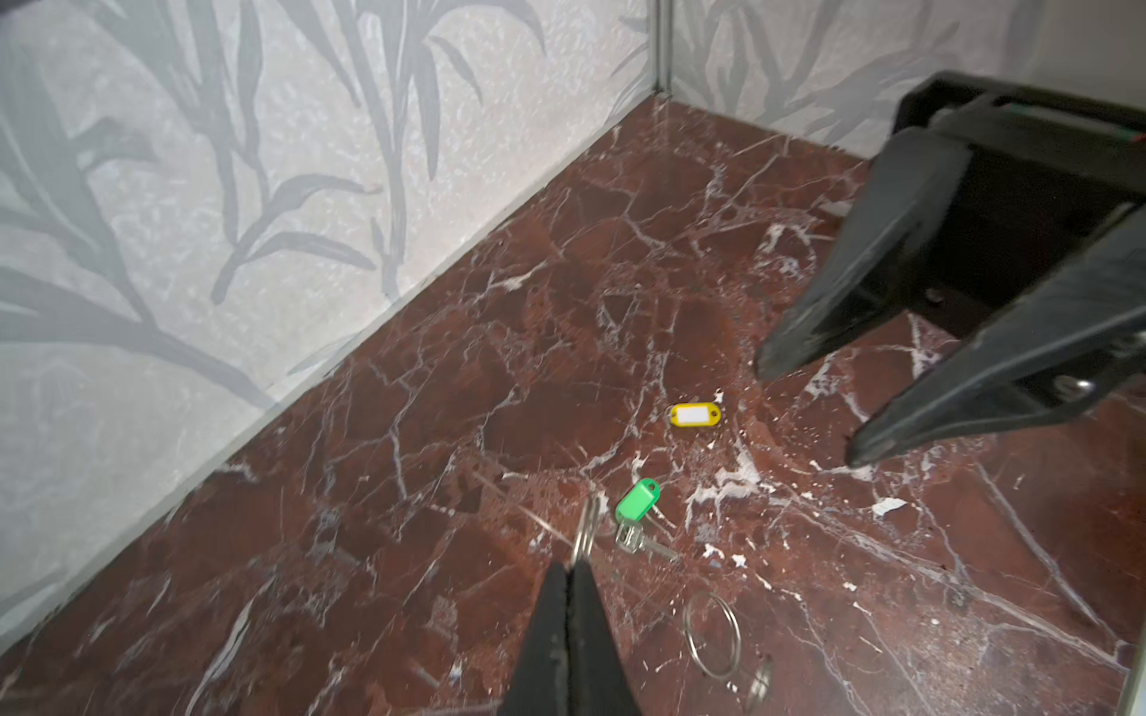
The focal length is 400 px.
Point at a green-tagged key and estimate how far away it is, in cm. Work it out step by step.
Location: (642, 496)
Endpoints: (623, 519), (655, 481)
Size in the image = sqrt((655 - 623)^2 + (519 - 481)^2) = 50 px
True size ≈ 4.4 cm
Depth = focal length * true size / size in the image = 400 * 4.4 / 50 = 35.2 cm
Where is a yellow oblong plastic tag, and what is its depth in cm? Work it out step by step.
Location: (686, 413)
Endpoints: (669, 415), (721, 414)
Size in the image = sqrt((721 - 669)^2 + (415 - 414)^2) = 52 px
True size ≈ 5.2 cm
Depth = focal length * true size / size in the image = 400 * 5.2 / 52 = 40.0 cm
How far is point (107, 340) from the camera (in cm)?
38.6
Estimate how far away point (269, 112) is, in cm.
39.2
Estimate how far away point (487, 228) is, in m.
0.612
